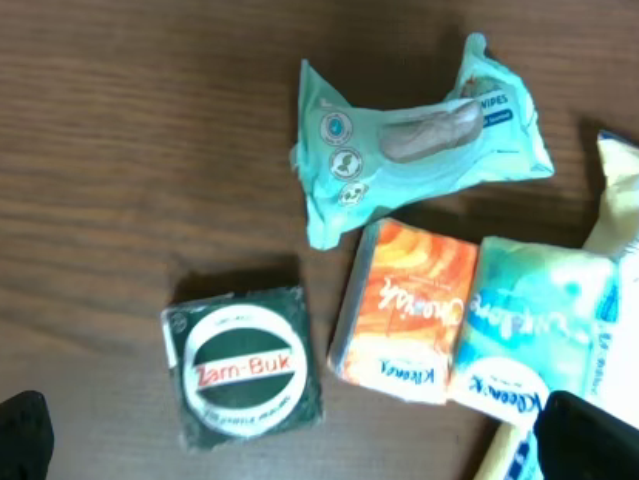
What's the end-to-end length of the orange packet at pixel (411, 281)? I need it in millimeters. Roughly is fine. Digits only.
72
